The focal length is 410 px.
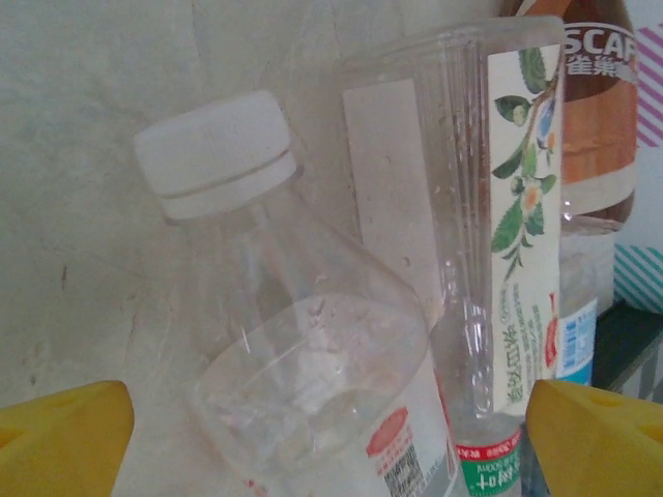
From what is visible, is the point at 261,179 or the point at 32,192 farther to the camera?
the point at 261,179

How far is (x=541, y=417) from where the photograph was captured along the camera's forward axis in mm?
85

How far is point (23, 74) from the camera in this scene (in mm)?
90

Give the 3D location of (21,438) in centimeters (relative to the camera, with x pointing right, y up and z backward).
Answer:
(-4.9, -3.1, -6.5)

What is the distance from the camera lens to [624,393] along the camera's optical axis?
0.284 metres

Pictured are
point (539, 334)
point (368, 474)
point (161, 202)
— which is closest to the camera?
point (368, 474)

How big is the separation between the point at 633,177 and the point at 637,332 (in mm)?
229

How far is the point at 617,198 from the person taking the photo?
0.498 ft

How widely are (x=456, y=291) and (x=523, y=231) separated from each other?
2.7cm

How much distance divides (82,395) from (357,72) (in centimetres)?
12.2

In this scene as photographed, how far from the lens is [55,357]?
0.338ft

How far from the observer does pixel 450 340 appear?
4.90 inches

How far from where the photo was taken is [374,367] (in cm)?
9.6

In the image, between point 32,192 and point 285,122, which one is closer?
point 32,192

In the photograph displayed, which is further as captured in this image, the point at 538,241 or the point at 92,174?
the point at 538,241

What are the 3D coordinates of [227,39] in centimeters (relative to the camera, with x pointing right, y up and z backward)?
(-2.8, 6.1, -11.7)

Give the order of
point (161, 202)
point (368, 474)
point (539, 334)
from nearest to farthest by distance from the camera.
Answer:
point (368, 474), point (161, 202), point (539, 334)

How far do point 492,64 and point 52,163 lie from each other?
0.109 metres

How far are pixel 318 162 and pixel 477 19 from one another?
0.111m

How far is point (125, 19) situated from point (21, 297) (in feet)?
0.240

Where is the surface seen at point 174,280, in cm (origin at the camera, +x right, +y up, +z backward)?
(-4.4, -0.9, -11.9)

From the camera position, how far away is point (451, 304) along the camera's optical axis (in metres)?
0.120

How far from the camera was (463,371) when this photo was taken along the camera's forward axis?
0.127m
